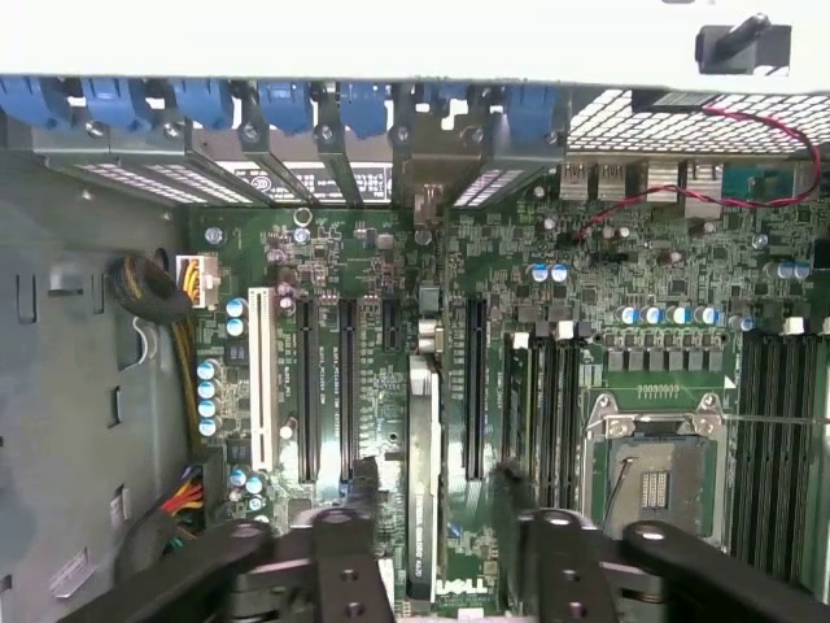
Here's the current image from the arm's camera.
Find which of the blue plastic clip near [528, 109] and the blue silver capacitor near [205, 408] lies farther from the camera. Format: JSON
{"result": "blue silver capacitor"}
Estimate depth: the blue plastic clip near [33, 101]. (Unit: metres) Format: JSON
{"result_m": 0.120}
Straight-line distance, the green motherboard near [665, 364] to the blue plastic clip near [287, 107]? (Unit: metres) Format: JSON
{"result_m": 0.219}
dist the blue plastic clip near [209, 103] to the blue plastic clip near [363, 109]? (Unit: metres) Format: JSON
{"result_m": 0.037}
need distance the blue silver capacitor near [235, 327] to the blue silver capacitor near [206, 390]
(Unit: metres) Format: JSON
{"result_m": 0.033}
